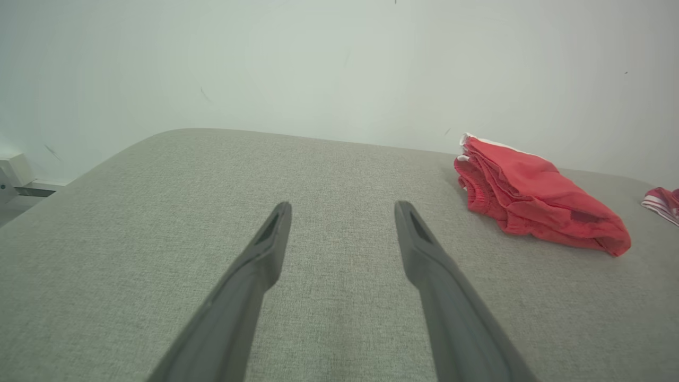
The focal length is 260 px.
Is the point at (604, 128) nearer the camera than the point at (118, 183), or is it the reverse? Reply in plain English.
That's the point at (118, 183).

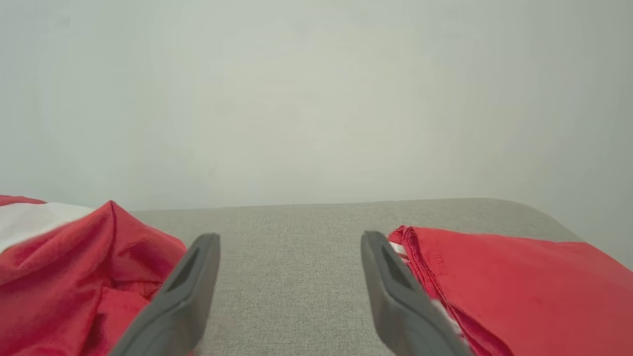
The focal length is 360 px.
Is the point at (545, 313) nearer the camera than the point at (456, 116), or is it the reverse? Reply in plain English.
That's the point at (545, 313).

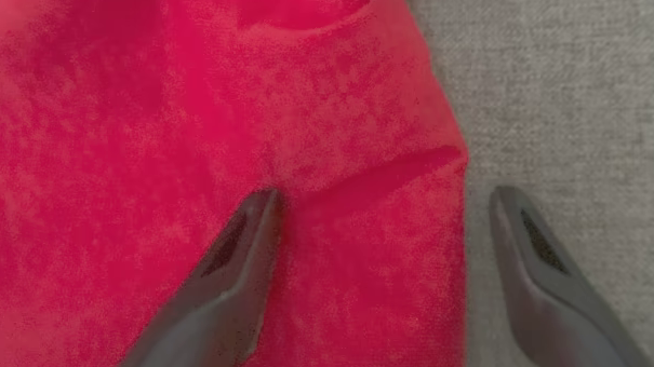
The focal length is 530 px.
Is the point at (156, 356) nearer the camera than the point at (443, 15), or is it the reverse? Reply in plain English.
That's the point at (156, 356).

